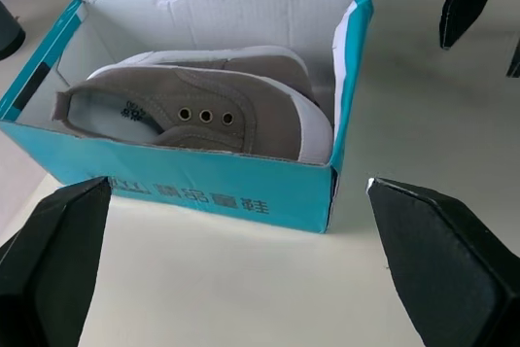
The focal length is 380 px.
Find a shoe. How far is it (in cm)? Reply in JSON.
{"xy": [194, 108], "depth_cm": 23.7}
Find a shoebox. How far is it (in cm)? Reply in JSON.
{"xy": [311, 10], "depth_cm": 25.1}
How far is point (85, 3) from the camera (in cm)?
30.6
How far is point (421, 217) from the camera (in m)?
0.08
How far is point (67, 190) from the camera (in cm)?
8.7
